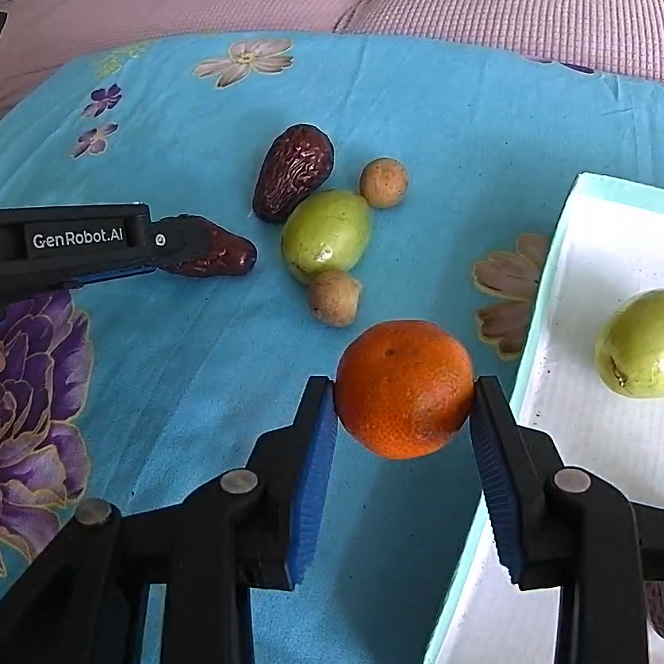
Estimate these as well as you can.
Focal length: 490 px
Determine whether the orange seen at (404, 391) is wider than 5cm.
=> nope
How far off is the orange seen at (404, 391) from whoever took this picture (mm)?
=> 105mm
